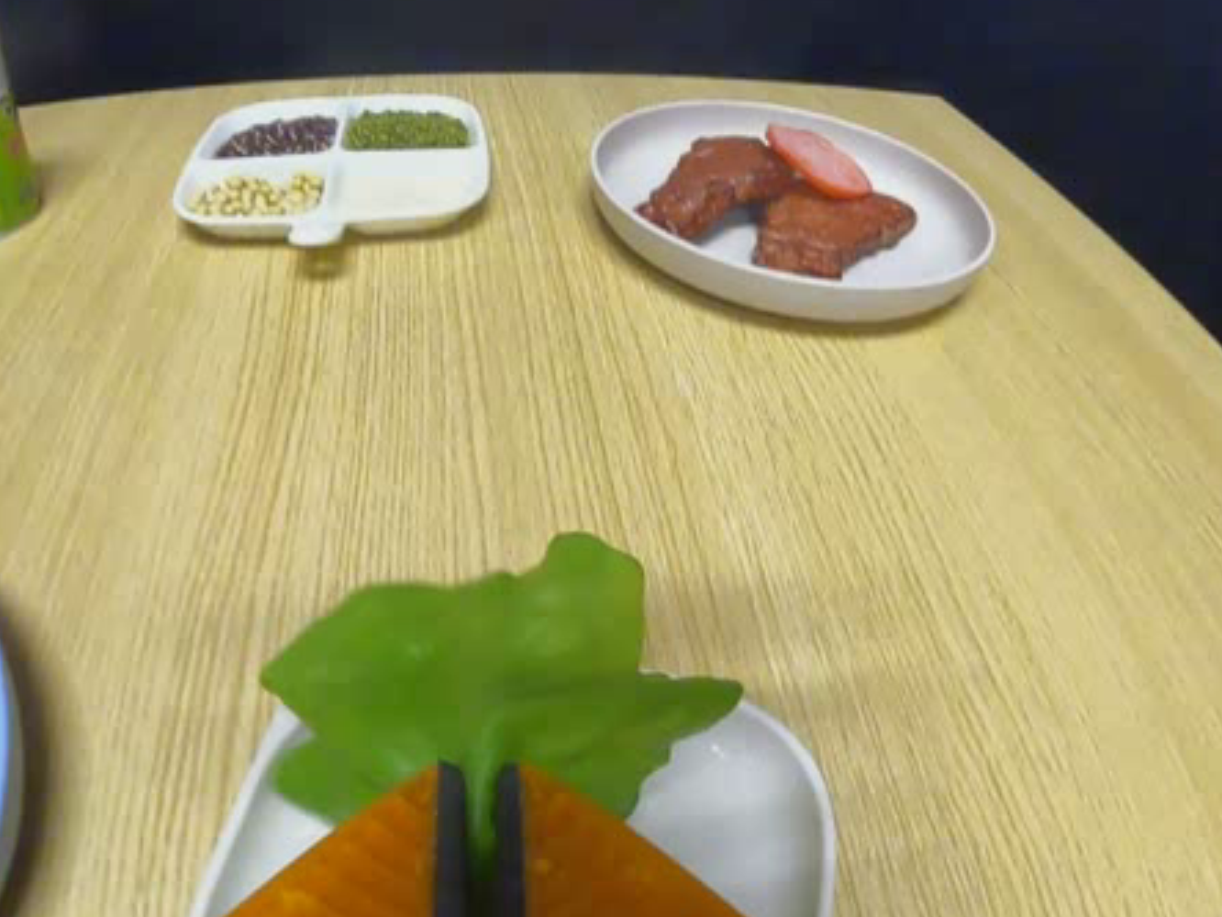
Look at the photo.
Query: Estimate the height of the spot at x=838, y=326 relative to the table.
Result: 0.0 cm
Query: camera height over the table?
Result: 22.2 cm
